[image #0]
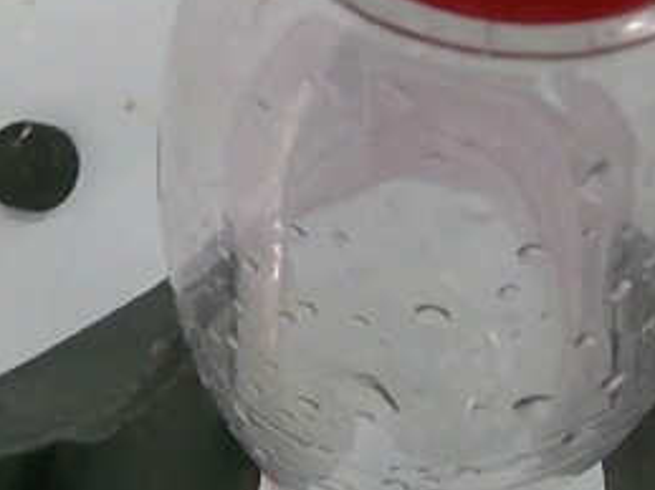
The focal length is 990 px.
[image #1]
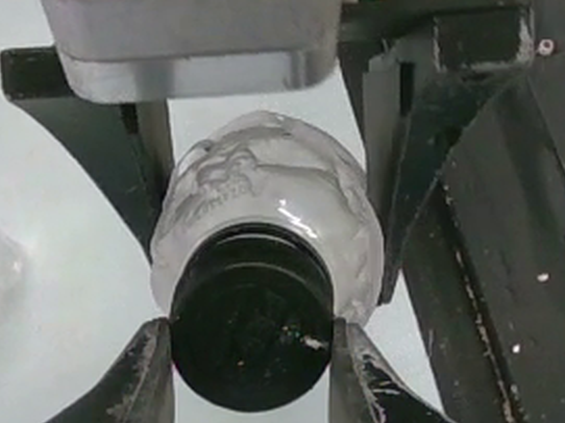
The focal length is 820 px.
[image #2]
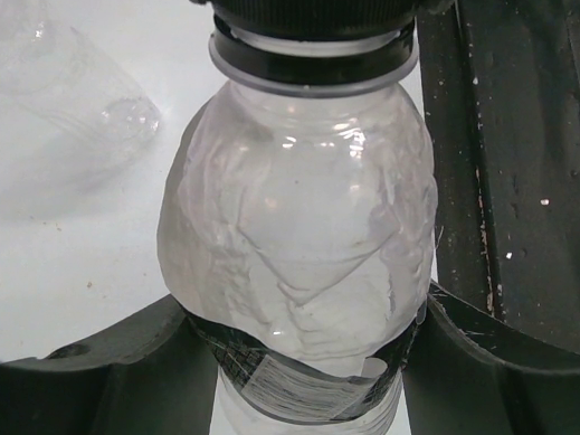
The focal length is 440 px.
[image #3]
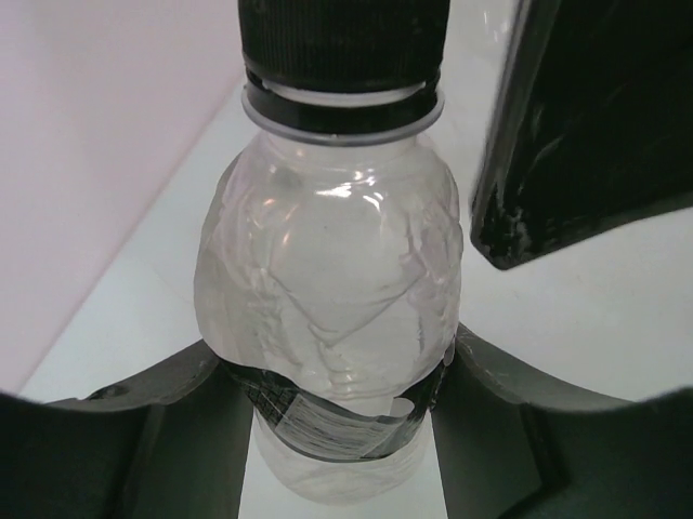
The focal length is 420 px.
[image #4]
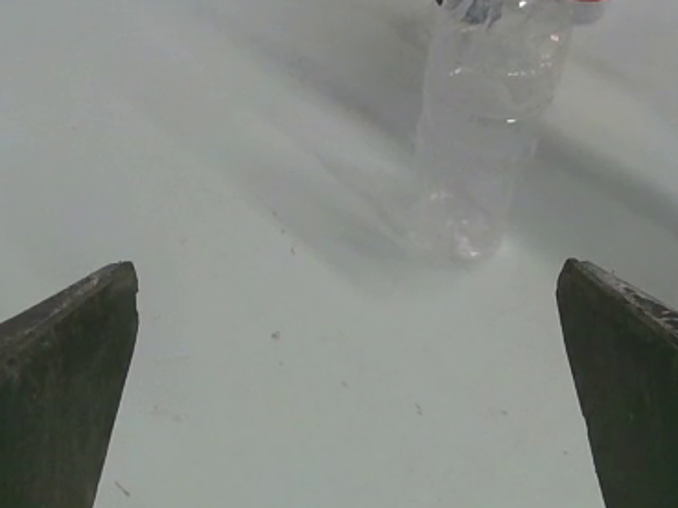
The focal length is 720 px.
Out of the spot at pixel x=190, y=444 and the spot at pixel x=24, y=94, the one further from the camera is the spot at pixel x=24, y=94.
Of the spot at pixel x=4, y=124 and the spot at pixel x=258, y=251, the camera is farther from the spot at pixel x=4, y=124.
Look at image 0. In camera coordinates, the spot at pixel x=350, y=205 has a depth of 3.5 inches.
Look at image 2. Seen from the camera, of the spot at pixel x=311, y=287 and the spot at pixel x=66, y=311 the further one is the spot at pixel x=66, y=311.
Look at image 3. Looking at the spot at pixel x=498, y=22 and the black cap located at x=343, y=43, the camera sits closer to the black cap located at x=343, y=43.
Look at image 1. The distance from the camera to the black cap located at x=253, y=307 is 5.7 inches.
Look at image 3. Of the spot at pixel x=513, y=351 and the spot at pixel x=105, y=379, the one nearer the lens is the spot at pixel x=513, y=351.
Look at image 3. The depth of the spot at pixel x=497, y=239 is 3.5 inches.
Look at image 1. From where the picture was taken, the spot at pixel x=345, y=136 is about 17.9 inches away.
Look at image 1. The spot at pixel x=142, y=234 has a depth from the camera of 9.2 inches.
